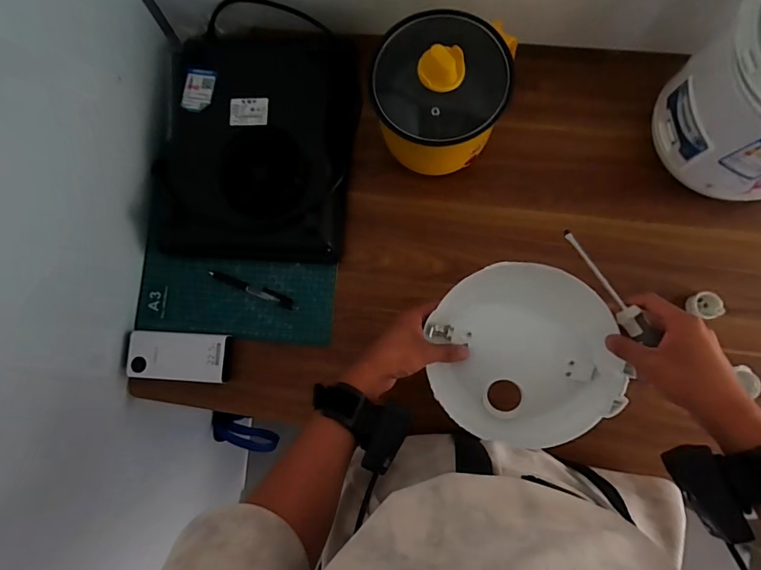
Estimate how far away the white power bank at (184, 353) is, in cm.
59.1
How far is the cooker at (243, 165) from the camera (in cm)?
61.0
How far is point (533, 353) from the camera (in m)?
0.450
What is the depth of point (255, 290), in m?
0.603
